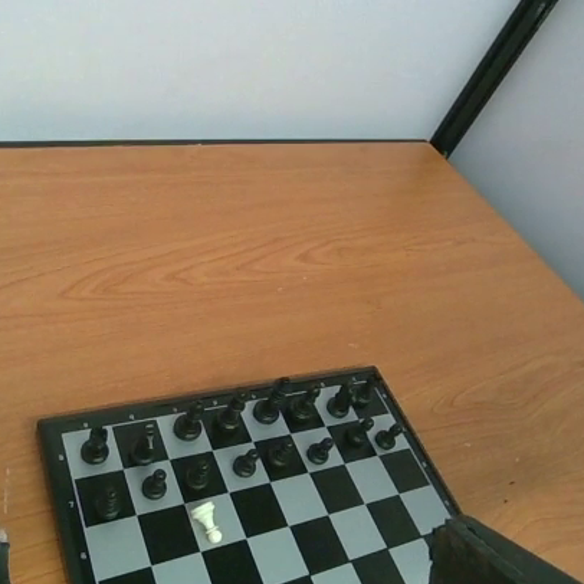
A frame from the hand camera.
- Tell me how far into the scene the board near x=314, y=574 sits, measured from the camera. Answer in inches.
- 13.8 inches
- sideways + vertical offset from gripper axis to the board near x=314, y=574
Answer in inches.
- right 2.4 inches / down 8.1 inches
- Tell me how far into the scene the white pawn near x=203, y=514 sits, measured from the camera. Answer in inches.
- 13.5 inches
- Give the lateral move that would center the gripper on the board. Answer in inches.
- right 2.4 inches
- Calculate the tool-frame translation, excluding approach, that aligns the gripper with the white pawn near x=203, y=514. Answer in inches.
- left 0.4 inches / down 6.5 inches
